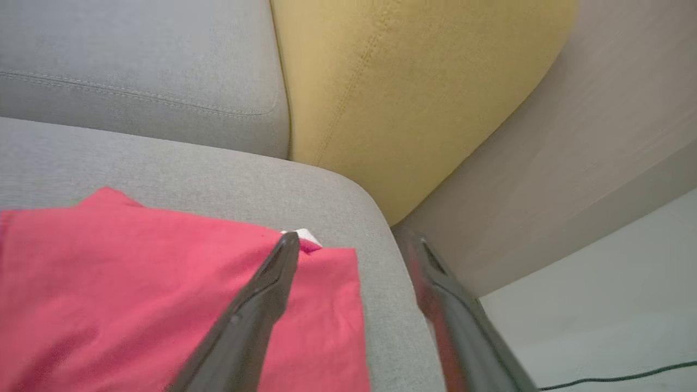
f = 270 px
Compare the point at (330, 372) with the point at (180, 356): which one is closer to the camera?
the point at (180, 356)
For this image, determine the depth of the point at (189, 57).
38.2 centimetres
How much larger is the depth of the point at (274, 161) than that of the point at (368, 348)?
10.5 centimetres
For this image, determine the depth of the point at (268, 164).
32.8 centimetres
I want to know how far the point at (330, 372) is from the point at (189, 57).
45.3 centimetres
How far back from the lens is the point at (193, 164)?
27.5 centimetres
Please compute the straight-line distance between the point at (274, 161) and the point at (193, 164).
9.3 centimetres
